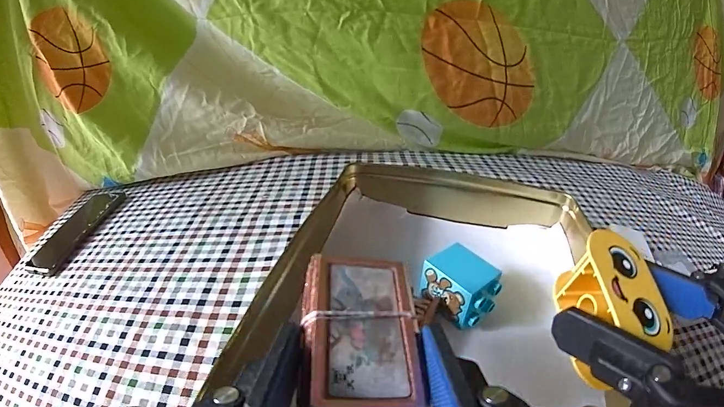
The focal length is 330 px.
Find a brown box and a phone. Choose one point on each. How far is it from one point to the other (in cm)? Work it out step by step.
Brown box: at (363, 385), depth ≈ 9.8 cm
Phone: at (83, 227), depth ≈ 29.1 cm
Offset in the image plane ≈ 33.1 cm
Depth offset = 29.1 - 9.8 = 19.3 cm
Total distance = √(offset in the image plane² + depth offset²) = √(33.1² + 19.3²) = 38.3 cm
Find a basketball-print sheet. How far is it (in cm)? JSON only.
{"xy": [147, 25], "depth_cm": 26.3}
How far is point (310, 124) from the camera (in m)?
0.390
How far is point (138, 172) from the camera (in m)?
0.357
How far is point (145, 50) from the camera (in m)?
0.280
